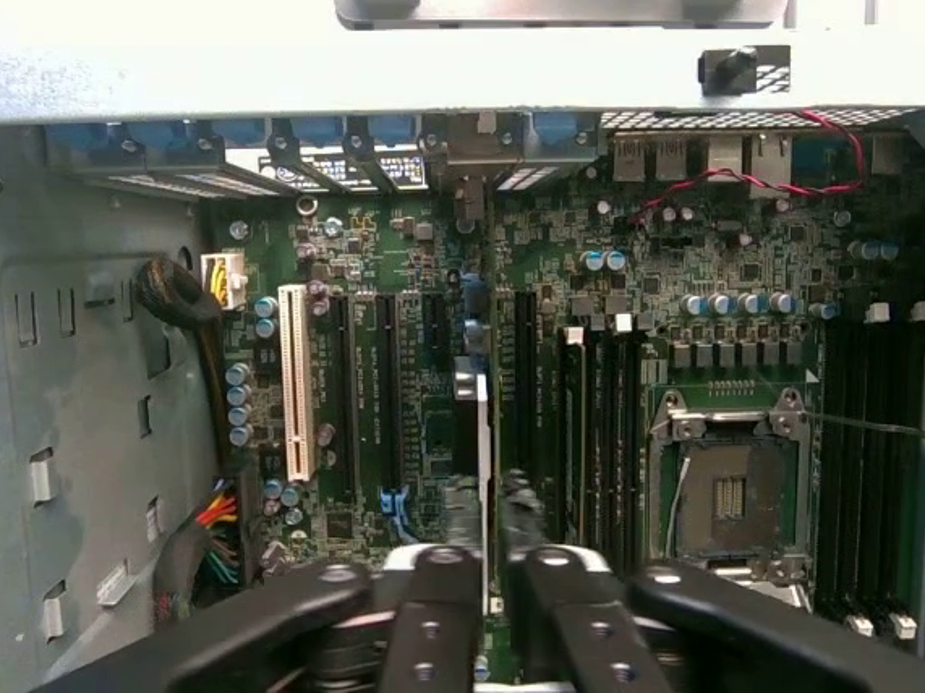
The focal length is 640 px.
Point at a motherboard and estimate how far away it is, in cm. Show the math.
Pixel: (661, 360)
Endpoints: (223, 345), (912, 389)
Apparent span = √((912 − 223)² + (389 − 345)²) = 690 px
Actual span ≈ 31.8 cm
Depth = focal length × actual span ÷ apparent span = 640 × 31.8 ÷ 690 = 29.5 cm
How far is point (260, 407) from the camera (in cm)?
28.9
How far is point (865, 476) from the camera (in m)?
0.297
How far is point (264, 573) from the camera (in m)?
0.287
